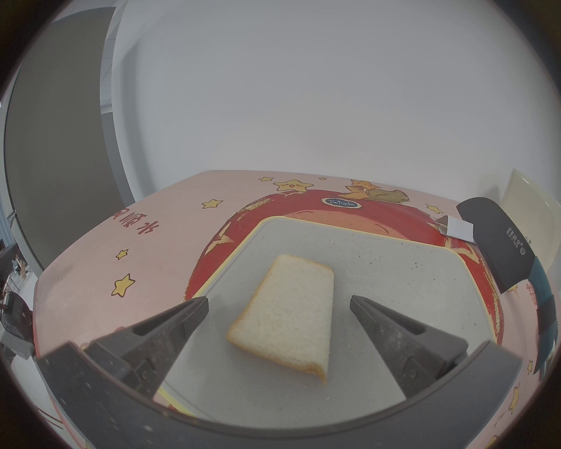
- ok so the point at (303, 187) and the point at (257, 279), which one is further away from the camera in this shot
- the point at (303, 187)
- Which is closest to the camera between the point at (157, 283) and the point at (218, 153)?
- the point at (157, 283)
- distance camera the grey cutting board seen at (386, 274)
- about 11.6 centimeters
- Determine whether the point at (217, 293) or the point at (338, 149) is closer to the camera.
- the point at (217, 293)
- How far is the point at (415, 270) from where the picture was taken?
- about 11.5 centimeters
